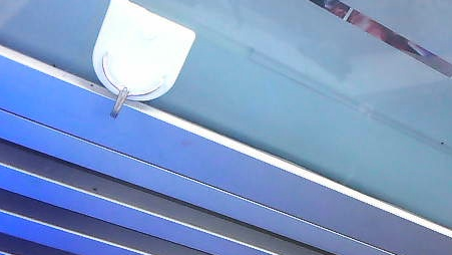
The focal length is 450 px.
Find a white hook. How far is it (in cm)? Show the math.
Position in the image: (140, 54)
Opposite edges: (94, 46), (175, 82)
Size in pixels = √((175 - 94)² + (82 - 46)²) = 89 px
Real size ≈ 5.8 cm
Depth = focal length · real size / size in pixels = 450 · 5.8 / 89 = 29.3 cm
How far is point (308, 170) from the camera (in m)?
0.389
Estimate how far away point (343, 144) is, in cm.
38.0
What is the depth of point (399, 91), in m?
0.362
